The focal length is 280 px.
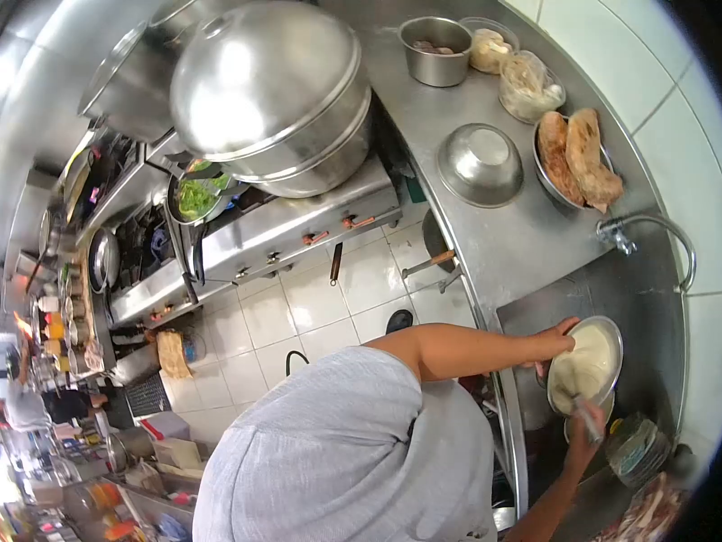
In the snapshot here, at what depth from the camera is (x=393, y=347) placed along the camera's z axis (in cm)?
31.3

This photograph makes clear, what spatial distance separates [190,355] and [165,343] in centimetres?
22.0

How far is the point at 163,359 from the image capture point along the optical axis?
4.205ft

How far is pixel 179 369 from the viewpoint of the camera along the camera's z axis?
47.71 inches

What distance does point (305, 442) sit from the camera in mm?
127

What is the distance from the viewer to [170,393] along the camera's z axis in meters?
1.512

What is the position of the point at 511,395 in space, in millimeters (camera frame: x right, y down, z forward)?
(275, 217, 408)

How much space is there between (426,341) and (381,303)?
3.373ft

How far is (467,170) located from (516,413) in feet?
1.420

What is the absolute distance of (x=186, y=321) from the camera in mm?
1504

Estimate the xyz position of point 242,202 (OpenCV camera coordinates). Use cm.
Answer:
(-32.7, -19.5, 71.1)

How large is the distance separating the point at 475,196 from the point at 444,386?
313 millimetres

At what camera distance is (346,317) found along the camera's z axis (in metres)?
1.397

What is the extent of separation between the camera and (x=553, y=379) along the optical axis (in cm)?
37.1

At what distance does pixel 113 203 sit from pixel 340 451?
1.242 metres

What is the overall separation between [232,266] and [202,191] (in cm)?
30.2

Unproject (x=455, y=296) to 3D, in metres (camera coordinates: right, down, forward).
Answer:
(0.431, 0.113, 1.213)

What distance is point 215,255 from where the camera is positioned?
783 mm
